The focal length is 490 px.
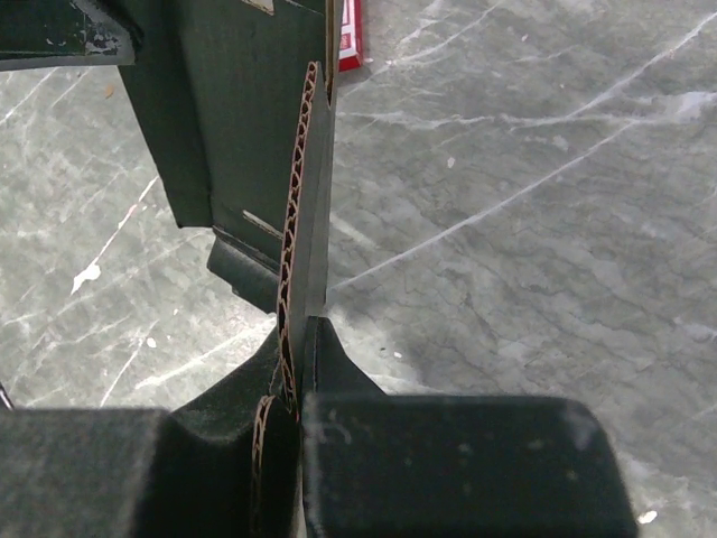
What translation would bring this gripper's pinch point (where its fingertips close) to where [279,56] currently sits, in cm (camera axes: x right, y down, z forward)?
(-1.0, -8.7, 0.7)

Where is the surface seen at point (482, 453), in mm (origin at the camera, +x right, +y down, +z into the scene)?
(8, 12, 32)

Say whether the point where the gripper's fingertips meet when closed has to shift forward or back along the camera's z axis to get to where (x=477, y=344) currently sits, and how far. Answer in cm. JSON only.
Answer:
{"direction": "forward", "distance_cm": 10.4}

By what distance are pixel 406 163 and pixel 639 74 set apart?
0.391 ft

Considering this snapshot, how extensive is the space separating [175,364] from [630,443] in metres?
0.259

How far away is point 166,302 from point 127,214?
7.7 centimetres

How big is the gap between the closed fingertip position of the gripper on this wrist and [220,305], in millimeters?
175

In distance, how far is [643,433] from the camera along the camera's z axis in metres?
0.224

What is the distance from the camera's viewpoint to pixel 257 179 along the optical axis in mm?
215

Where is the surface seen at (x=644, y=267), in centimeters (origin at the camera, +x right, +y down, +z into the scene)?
(13.1, -0.1, 23.2)

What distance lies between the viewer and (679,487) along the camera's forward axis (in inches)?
8.55

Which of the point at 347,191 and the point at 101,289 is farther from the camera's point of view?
the point at 101,289

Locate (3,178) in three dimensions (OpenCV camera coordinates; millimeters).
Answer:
(-311, -79, 401)

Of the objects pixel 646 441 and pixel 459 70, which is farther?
pixel 459 70

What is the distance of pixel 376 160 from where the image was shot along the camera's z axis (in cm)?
28.4

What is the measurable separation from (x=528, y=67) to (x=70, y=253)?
13.45 inches

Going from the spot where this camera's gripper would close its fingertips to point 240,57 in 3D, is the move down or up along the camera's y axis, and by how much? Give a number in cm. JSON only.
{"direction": "up", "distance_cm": 9.1}

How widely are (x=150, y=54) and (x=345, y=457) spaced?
19.3 centimetres

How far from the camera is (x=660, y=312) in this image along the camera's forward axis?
22.7 cm

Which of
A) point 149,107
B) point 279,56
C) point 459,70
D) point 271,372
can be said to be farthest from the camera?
point 459,70

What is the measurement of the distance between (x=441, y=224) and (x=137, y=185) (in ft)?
0.738

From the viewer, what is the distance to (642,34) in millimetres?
244

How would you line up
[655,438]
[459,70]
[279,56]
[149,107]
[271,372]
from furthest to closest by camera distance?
[459,70] > [655,438] > [149,107] > [279,56] > [271,372]

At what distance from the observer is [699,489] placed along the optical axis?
8.46 inches

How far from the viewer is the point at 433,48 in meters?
0.280

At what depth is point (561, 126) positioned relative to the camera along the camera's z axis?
0.252 metres

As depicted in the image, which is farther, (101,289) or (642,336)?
(101,289)
